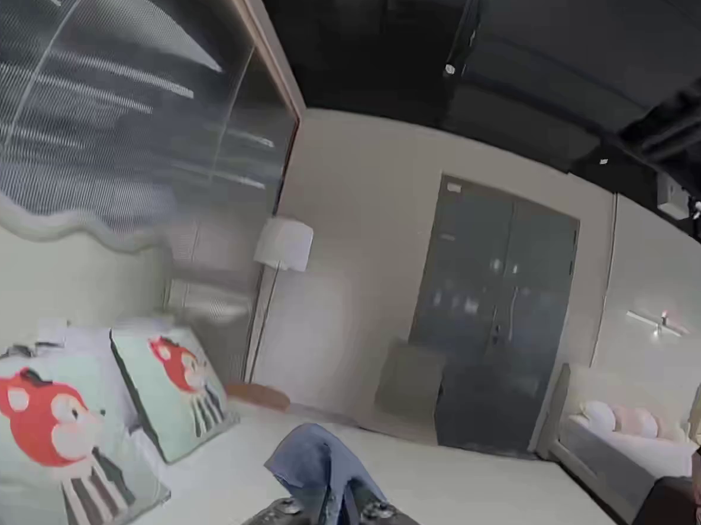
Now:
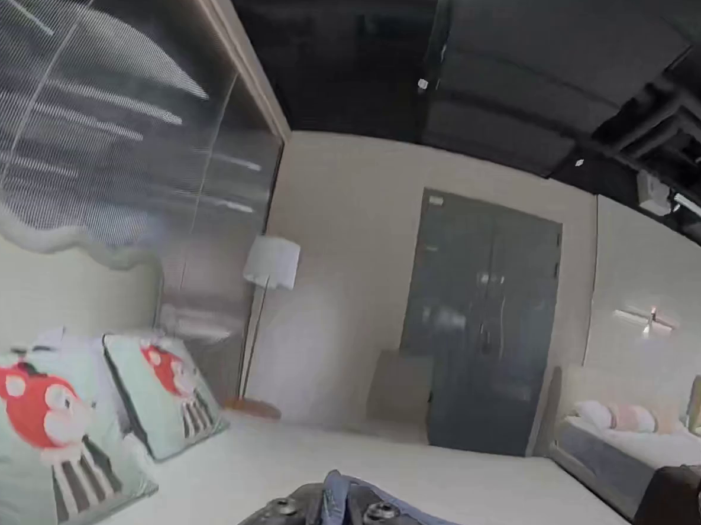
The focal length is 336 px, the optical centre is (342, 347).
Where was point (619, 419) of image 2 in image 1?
[623, 422]
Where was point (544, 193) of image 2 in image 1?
[564, 187]
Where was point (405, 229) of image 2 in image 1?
[421, 215]
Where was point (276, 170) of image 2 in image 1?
[290, 147]
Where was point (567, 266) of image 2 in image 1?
[581, 263]
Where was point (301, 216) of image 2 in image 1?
[315, 195]
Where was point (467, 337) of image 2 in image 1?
[478, 325]
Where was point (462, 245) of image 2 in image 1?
[478, 234]
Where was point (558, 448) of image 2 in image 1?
[561, 445]
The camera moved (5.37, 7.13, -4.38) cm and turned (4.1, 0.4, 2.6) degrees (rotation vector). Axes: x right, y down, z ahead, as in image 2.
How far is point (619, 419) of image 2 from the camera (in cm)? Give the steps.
Match in image 1: (623, 422)
Lens distortion: too large to triangulate
Depth ≈ 220.8 cm
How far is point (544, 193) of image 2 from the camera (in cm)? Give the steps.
Match in image 1: (564, 187)
Lens distortion: too large to triangulate
Depth ≈ 272.1 cm
